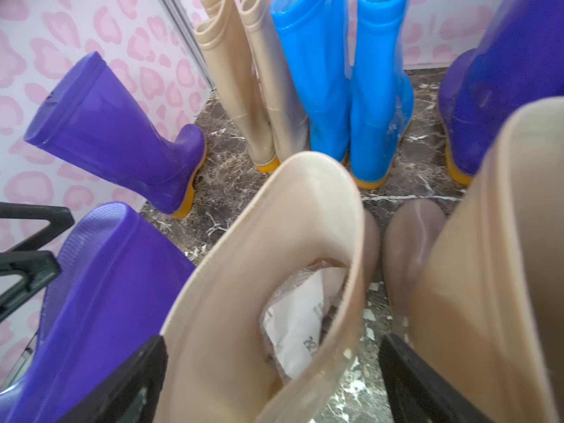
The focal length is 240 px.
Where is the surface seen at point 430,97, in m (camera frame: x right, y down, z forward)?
(0.281, -0.203, 0.465)

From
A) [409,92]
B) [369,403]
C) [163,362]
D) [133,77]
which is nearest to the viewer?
[163,362]

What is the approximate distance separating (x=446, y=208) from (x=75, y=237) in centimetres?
44.5

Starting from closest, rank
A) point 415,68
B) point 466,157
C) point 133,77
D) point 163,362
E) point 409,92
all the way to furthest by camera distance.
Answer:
point 163,362 → point 466,157 → point 409,92 → point 415,68 → point 133,77

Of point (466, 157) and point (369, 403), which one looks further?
point (466, 157)

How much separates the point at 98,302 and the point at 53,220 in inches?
3.28

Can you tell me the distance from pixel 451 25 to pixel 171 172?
597 millimetres

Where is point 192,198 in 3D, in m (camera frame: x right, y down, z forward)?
(-0.203, -0.026, 0.524)

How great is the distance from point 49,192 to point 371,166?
0.630m

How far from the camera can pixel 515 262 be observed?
84 millimetres

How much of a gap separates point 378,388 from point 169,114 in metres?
0.756

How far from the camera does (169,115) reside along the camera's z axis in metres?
0.681

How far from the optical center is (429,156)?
1.347ft

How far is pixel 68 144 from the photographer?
1.019ft

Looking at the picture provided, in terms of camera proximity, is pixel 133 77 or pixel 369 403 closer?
pixel 369 403

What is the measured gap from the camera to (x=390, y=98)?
0.809 feet

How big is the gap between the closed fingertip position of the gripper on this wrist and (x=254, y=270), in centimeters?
6.6

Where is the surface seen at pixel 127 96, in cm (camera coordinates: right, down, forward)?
(-26.3, -18.2, 38.9)

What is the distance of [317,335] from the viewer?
154 millimetres

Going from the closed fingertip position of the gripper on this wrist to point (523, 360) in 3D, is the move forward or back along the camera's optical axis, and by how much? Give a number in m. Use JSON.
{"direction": "back", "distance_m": 0.019}

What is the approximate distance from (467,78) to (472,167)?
108mm

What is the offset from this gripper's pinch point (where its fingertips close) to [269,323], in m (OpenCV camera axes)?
(-0.005, 0.021, 0.067)

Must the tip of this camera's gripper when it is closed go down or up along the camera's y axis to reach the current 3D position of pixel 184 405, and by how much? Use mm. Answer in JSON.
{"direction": "down", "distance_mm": 48}

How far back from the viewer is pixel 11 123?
403mm

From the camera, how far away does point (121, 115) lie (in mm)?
372

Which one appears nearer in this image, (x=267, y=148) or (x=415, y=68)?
(x=267, y=148)

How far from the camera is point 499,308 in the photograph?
86mm
